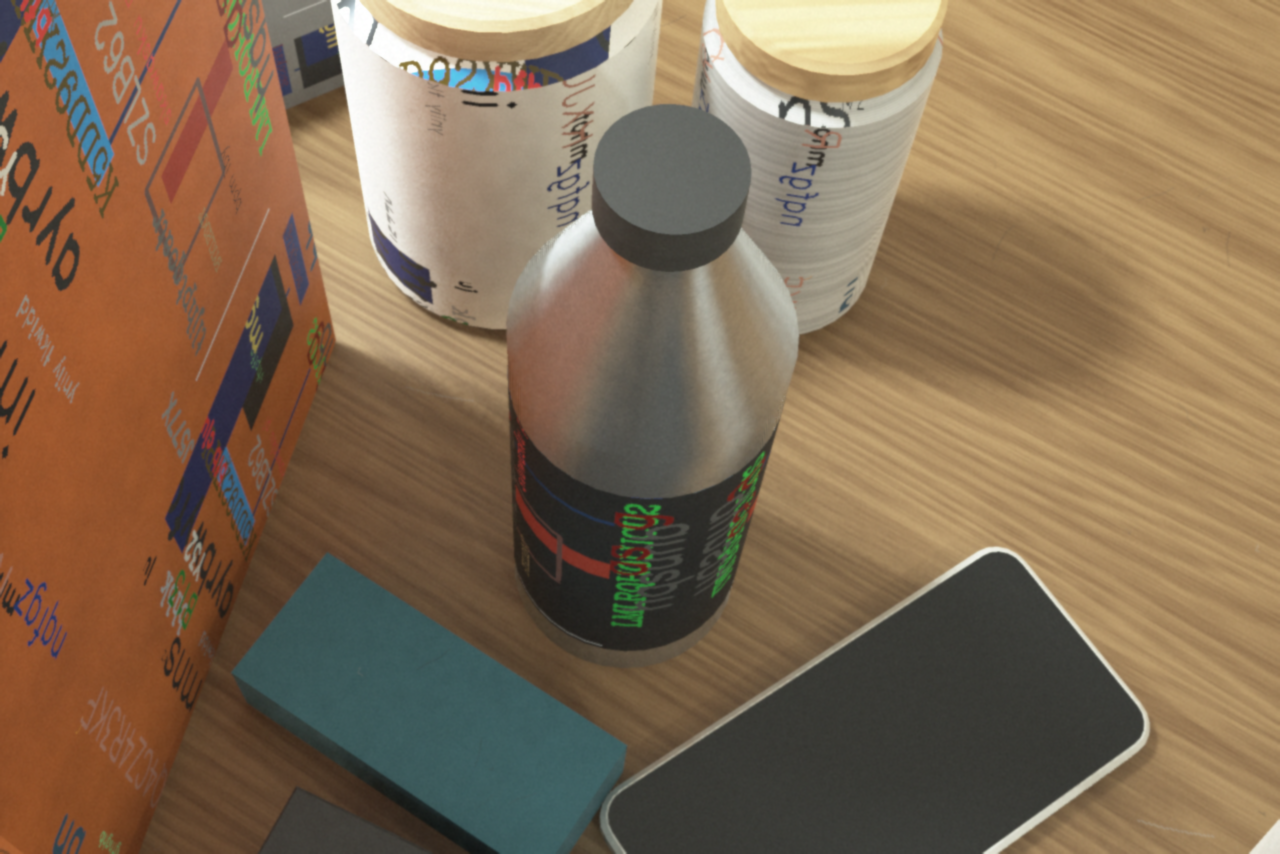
Range to the phone near (x=900, y=735)?
A) 0.882 meters
B) 0.463 meters
B
Is the bottle near (x=645, y=394) less than 0.5 meters out from the lens?
A) No
B) Yes
B
Report the point-to-point distance between the phone near (x=900, y=735) and the spot at (x=326, y=653).
A) 0.073 meters
B) 0.033 meters
C) 0.160 meters
D) 0.351 meters
C
Depth estimate for the block near (x=428, y=718), please.
A) 0.439 meters
B) 0.216 meters
A
Could you figure out which of the spot at (x=526, y=373) and the spot at (x=181, y=648) is farther away?
A) the spot at (x=181, y=648)
B) the spot at (x=526, y=373)
A
